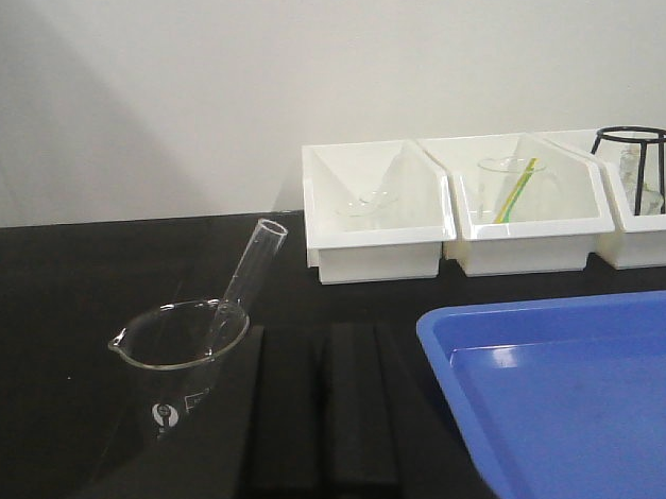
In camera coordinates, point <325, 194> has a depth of 632 millimetres.
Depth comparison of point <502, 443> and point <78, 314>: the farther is point <78, 314>.
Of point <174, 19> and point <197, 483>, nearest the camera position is point <197, 483>.
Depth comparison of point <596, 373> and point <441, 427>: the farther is point <596, 373>.
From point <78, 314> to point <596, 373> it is 481 millimetres.
